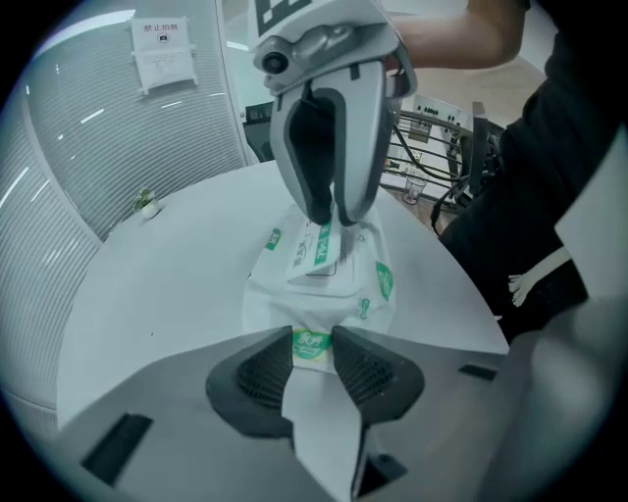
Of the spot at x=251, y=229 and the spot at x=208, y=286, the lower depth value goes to the spot at x=208, y=286.
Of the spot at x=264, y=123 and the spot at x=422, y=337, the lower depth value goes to the spot at x=422, y=337.
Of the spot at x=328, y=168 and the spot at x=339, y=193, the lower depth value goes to the spot at x=339, y=193.
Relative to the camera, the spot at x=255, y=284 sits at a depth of 5 inches.
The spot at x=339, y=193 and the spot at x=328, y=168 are 2 inches apart.
